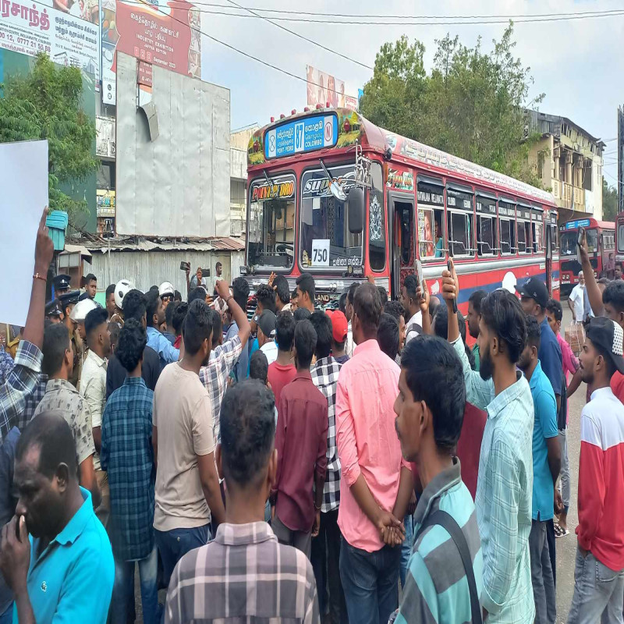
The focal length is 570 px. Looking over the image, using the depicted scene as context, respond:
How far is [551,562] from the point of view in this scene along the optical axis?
354cm

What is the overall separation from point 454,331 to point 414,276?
324 centimetres

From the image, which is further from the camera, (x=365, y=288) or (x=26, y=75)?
(x=26, y=75)

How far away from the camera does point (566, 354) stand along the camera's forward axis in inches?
244

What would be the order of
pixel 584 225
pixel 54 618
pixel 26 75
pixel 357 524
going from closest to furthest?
pixel 54 618 < pixel 357 524 < pixel 26 75 < pixel 584 225

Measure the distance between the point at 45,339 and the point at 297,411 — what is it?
4.57ft

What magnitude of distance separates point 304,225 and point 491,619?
611 centimetres

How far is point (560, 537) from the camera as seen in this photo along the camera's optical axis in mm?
4887

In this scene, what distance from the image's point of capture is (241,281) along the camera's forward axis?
6.37 meters

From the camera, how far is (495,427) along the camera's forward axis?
2275 mm

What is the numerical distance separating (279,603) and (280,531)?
1.96 meters

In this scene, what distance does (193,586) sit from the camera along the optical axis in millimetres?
1438

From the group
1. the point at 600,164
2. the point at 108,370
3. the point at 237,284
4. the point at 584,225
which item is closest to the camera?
the point at 108,370

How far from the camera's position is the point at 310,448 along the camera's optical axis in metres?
3.28

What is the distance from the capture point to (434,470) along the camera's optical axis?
177 centimetres

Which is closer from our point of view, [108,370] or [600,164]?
[108,370]

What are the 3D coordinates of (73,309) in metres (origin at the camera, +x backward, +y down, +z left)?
(-5.48, -0.03, 2.27)

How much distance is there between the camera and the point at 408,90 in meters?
23.4

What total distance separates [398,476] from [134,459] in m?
1.50

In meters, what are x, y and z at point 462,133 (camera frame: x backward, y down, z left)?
(-22.91, -7.10, -5.98)

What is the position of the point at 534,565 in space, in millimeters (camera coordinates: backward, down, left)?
(-3334, 1472, -1291)

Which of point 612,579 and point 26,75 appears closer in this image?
point 612,579

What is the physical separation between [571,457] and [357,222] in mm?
3750
